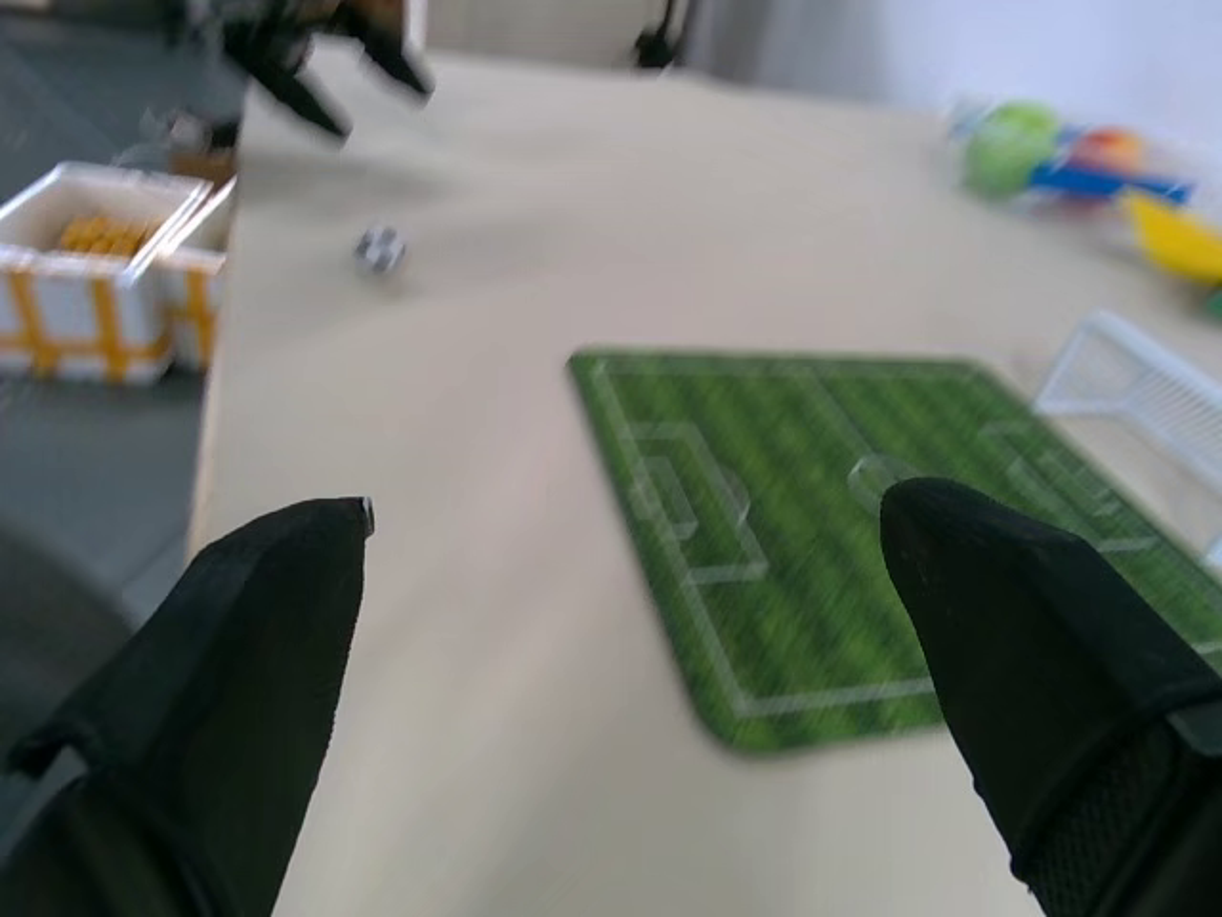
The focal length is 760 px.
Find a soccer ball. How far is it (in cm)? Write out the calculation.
Pixel: (379, 253)
Endpoints: (364, 233), (397, 267)
Span in pixels = √((397 - 364)² + (267 - 233)²) = 47 px
True span ≈ 2.5 cm
Distance from the camera = focal length · true span / span in pixels = 760 · 2.5 / 47 = 40.4 cm
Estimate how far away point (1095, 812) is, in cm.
6.3
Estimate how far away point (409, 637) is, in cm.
21.8
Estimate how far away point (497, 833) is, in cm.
17.8
